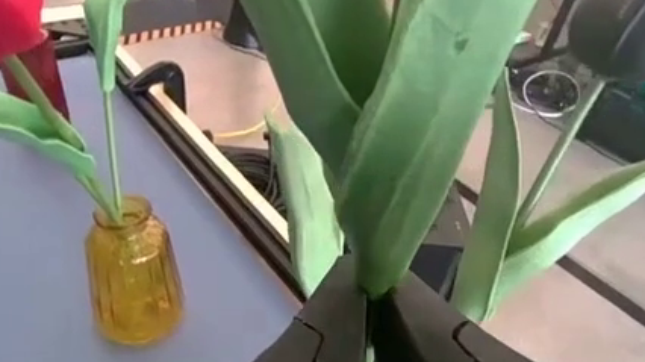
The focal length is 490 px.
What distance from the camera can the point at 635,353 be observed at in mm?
1483

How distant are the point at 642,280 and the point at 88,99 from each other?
189.7 centimetres

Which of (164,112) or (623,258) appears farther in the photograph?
(623,258)

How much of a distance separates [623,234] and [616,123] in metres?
0.677

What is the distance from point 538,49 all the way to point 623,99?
2.547 feet

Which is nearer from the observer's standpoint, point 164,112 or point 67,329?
point 67,329

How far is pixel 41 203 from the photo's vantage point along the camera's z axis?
0.461 m

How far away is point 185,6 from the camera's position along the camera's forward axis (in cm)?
304.1

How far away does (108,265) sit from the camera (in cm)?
32.8

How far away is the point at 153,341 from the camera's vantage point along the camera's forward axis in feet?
1.203

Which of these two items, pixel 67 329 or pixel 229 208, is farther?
pixel 229 208

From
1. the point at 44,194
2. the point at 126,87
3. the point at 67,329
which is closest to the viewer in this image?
the point at 67,329

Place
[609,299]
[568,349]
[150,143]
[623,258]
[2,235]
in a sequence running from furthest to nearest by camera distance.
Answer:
1. [623,258]
2. [609,299]
3. [568,349]
4. [150,143]
5. [2,235]

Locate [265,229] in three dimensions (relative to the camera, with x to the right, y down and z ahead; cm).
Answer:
(-5.4, 4.6, 46.2)

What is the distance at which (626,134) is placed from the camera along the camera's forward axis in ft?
7.635

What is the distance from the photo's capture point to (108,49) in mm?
294

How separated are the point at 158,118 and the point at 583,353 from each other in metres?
1.453

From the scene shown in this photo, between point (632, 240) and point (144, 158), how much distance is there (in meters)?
1.989

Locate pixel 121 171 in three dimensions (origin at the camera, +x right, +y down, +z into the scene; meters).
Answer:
(-0.211, -0.009, 0.514)

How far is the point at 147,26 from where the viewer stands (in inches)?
108.46

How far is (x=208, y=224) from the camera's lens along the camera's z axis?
0.472 m

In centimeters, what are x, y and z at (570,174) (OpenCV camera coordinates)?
(111.7, -2.6, 219.9)

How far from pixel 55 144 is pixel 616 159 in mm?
2665
